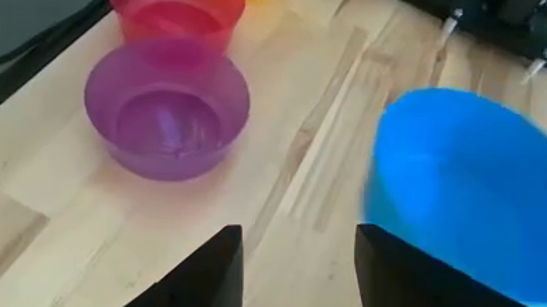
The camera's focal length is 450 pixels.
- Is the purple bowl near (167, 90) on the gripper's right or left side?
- Left
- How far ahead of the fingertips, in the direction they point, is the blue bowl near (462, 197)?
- 4.9 inches
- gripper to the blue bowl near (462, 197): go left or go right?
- Right
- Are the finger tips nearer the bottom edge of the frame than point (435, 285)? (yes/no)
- No
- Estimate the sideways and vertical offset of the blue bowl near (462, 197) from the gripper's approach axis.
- Right 3.8 inches, down 1.8 inches
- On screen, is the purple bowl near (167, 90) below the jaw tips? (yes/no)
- No
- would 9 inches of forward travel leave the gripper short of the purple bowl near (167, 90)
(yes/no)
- Yes
